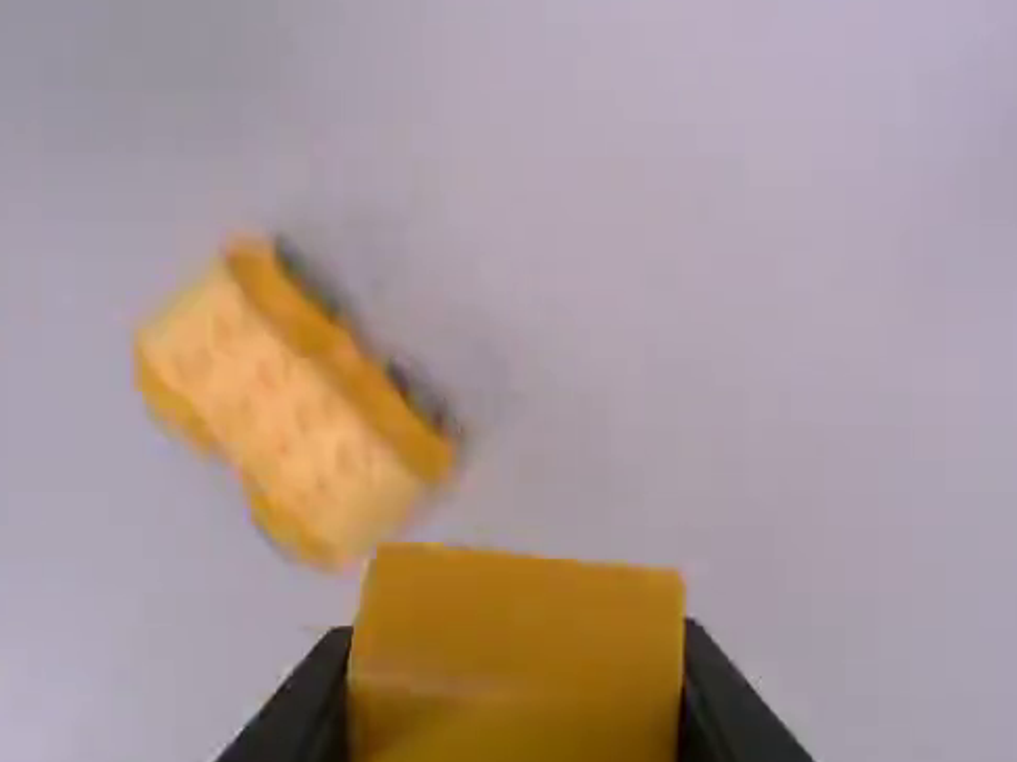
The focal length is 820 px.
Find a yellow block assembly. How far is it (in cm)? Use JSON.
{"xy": [517, 681], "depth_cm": 7.5}
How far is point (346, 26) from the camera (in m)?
0.264
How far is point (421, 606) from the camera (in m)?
0.080
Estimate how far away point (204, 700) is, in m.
0.268
